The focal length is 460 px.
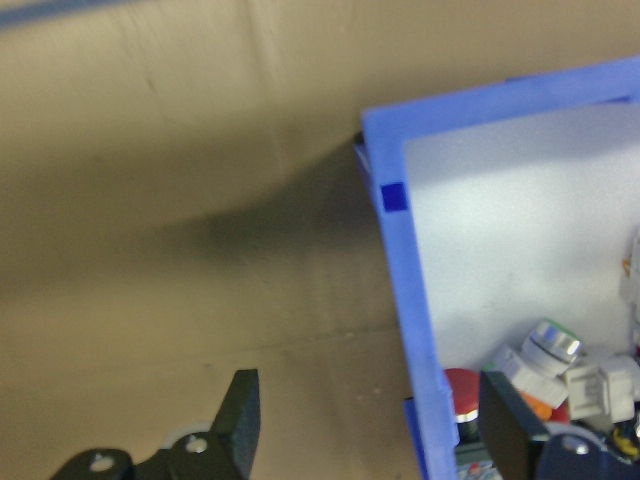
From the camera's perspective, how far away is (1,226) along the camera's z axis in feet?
1.033

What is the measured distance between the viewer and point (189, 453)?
10.8 centimetres

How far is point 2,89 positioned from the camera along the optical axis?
0.952ft

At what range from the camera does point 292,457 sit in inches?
14.52

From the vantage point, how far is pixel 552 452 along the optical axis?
4.38 inches

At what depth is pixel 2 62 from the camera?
28.6 centimetres
